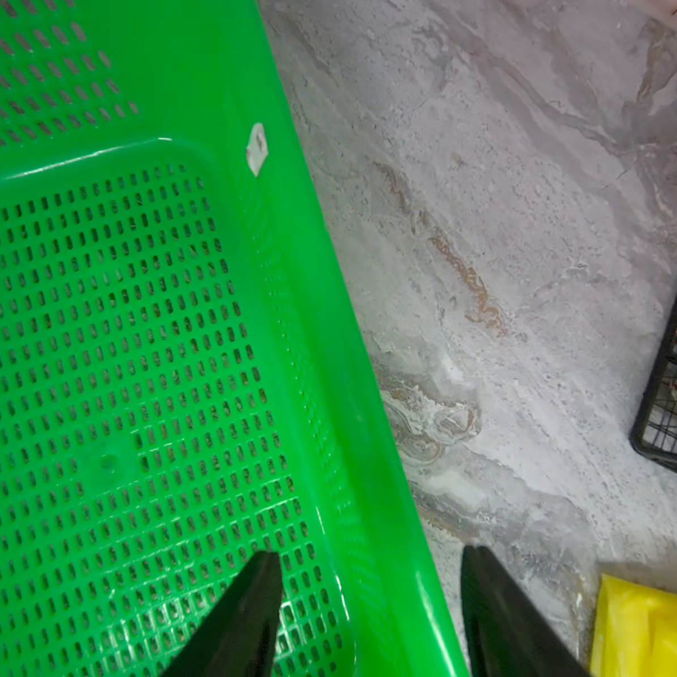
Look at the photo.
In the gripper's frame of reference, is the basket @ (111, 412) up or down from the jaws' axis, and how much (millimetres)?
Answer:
27 down
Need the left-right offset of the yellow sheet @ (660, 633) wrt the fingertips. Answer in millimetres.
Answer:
158 to the right
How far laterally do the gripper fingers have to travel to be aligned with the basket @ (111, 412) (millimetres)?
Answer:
132 to the left
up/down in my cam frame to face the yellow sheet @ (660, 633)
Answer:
down
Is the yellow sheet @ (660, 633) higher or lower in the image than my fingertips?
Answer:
lower
